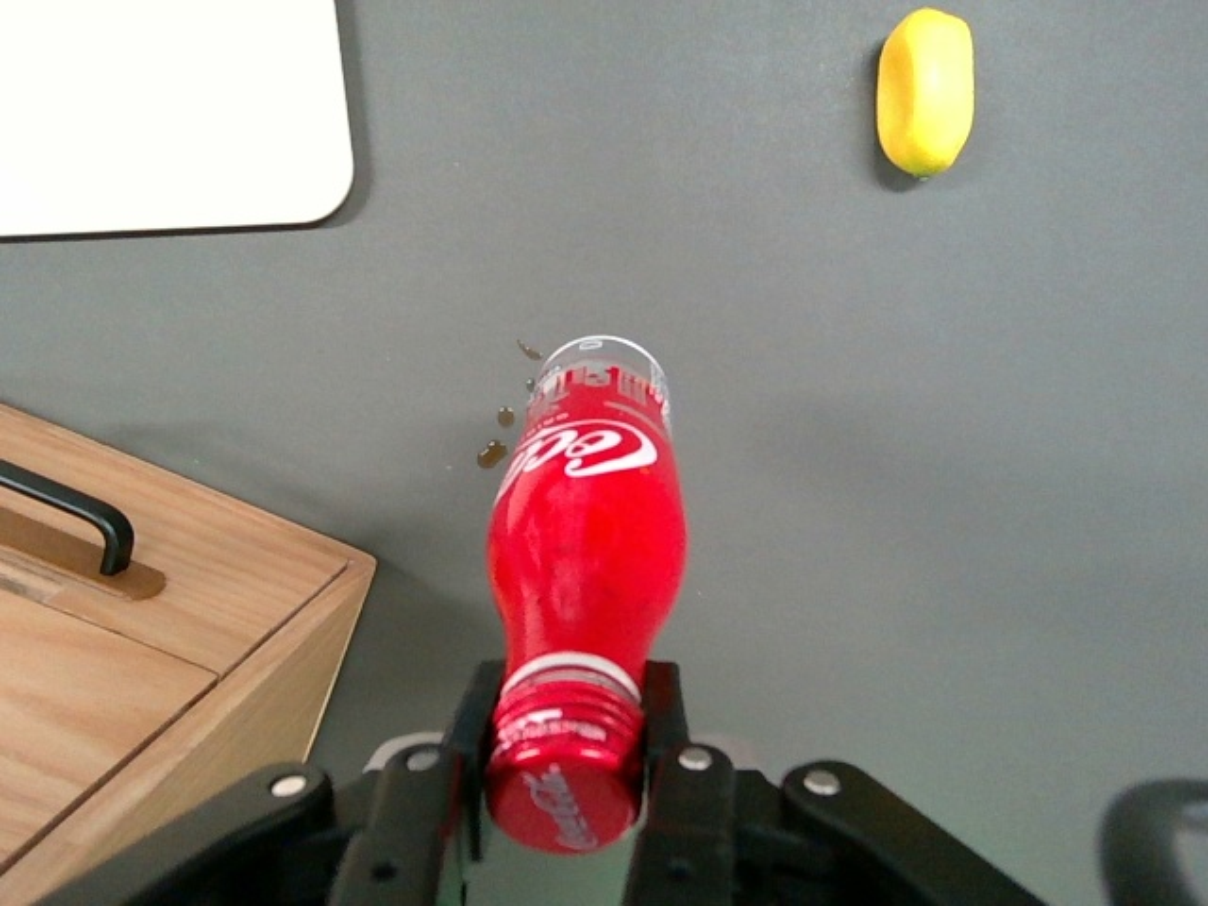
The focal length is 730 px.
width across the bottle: 4.0 centimeters
